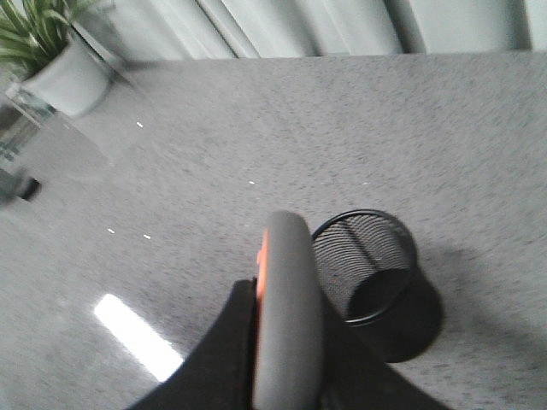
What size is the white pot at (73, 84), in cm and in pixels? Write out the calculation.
Actual size ≈ 14.4 cm
Edge pixels: (48, 103), (96, 61)
Size in the image = √((96 − 48)² + (103 − 61)²) = 64 px
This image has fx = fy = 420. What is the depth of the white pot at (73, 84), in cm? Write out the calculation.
Depth = focal length × actual size ÷ size in the image = 420 × 14.4 ÷ 64 = 94.5 cm
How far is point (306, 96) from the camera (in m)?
0.603
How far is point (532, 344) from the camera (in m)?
0.297
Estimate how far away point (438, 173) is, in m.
0.418
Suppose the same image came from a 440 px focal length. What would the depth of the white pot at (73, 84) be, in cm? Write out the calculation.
Depth = focal length × actual size ÷ size in the image = 440 × 14.4 ÷ 64 = 99.0 cm
